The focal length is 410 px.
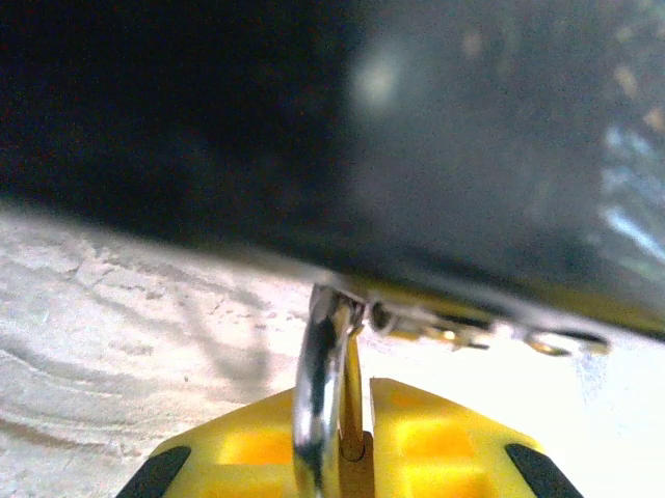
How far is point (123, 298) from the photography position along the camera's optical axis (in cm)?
8.7

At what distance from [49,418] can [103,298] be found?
0.085 feet

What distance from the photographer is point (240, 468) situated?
0.189 feet

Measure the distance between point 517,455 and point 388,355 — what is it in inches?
2.98

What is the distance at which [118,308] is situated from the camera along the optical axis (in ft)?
0.284

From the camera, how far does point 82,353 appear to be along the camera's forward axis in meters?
0.084

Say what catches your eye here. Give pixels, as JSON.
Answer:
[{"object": "padlock", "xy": [320, 415]}]

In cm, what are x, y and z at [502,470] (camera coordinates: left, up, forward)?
(-2.3, -3.1, 5.6)

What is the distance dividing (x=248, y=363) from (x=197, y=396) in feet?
0.047

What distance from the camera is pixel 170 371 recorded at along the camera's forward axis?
94 mm

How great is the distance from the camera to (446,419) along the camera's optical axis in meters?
0.070

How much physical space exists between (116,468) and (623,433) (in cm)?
29.6

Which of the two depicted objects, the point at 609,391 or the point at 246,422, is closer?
the point at 246,422

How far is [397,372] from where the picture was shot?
5.38 inches

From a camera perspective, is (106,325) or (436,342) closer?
(106,325)

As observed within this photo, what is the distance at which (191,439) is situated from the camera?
65 mm

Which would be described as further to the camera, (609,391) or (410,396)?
(609,391)

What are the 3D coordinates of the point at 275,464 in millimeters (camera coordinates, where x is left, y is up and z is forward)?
(9, -31, 59)
